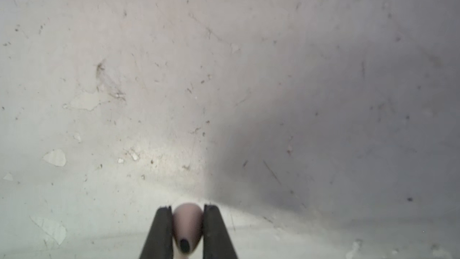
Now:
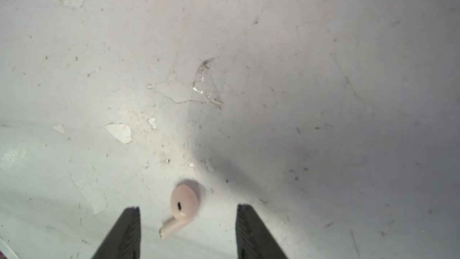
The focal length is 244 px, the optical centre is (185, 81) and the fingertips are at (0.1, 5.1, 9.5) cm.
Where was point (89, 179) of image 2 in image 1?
[45, 213]
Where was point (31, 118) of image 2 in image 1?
out of view
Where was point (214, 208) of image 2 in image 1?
[151, 192]
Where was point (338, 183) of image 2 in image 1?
[237, 122]
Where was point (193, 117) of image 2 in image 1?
[107, 117]
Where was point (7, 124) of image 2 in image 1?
out of view
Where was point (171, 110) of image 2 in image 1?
[88, 119]
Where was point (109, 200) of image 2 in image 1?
[67, 225]
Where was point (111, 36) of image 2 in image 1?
[23, 77]
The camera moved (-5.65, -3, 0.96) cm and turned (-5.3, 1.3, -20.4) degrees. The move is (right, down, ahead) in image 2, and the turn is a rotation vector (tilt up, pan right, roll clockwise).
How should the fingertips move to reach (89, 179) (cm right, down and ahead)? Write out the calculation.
In image 1: (45, 213)
Lens distortion: small
Corrected for the turn = (45, 213) rotated by (5.3, -1.3, 20.4) degrees = (10, 132)
Parallax in x = 10 - 89 = -79 px
Pixels from centre = 10 - 185 = -175 px
Depth = (focal length * move right - pixels from centre * move ahead) / parallax = (244 * (-5.65) - (-175) * 0.96) / (-79) = (-1378.6 - (-168)) / (-79) = -1210.6 / (-79) = 15.3 cm
Right of the camera ≈ -6.0 cm
Down from the camera ≈ 5.7 cm
From the fingertips = (right, down, depth) - fingertips = (-6.0, 5.7, 15.3) - (0.1, 5.1, 9.5) = (-6.1, 0.6, 5.8) cm
Between the fingers? no
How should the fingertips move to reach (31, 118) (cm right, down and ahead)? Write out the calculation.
In image 1: out of view, so can't triangulate
Depth ≈ 16.9 cm
Right of the camera ≈ -10.7 cm
Down from the camera ≈ 2.4 cm
From the fingertips = (right, down, depth) - fingertips = (-10.7, 2.4, 16.9) - (0.1, 5.1, 9.5) = (-10.8, -2.7, 7.4) cm
Between the fingers? no
